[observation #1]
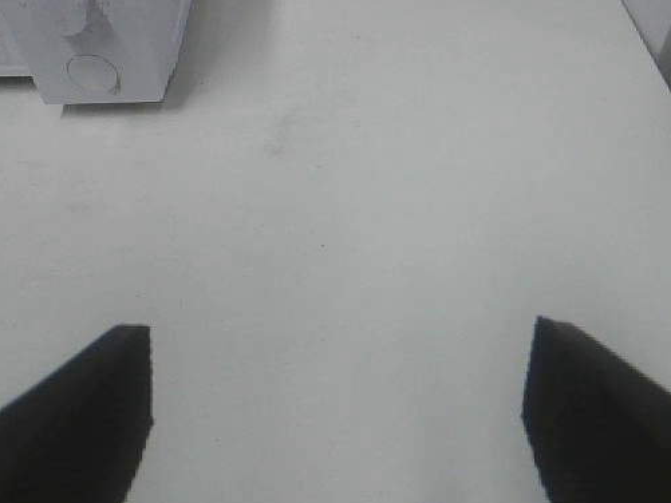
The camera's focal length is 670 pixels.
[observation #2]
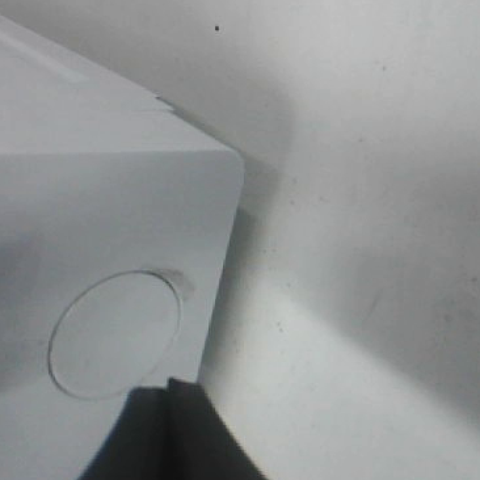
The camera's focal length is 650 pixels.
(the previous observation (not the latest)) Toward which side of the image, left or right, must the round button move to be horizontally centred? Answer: right
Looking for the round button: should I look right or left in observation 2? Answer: left
